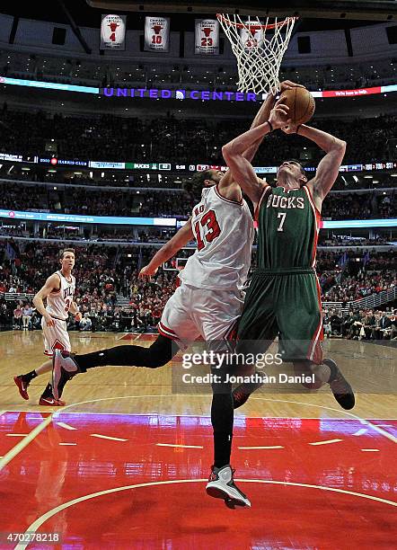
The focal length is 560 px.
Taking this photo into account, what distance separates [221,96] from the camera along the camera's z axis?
35.4 meters

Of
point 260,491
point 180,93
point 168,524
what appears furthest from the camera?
point 180,93

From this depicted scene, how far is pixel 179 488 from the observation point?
4145 mm

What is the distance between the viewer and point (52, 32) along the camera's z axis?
36438 millimetres

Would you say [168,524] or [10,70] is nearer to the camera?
[168,524]

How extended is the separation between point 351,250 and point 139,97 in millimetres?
16423

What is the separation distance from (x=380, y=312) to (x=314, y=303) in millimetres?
18668

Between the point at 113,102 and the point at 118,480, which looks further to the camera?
the point at 113,102

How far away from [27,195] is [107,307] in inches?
580

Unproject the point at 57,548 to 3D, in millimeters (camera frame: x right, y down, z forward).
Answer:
(-747, 1454, 2998)

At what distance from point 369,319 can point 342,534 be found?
1782 cm

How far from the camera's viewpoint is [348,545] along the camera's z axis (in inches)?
123

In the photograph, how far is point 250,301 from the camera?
362cm

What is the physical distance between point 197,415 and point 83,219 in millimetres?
29560

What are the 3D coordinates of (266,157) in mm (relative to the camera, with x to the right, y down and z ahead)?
(4490, -7761, 37344)

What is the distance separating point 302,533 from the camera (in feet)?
10.9

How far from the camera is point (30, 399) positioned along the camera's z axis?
7.71 meters

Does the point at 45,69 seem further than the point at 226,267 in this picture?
Yes

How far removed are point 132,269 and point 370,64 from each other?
781 inches

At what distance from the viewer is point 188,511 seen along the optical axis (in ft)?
12.0

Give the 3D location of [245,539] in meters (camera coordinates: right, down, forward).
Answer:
(0.27, 1.50, 3.19)

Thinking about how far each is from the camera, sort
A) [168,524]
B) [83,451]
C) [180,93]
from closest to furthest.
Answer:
[168,524] → [83,451] → [180,93]

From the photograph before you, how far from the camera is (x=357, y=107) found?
37.8m
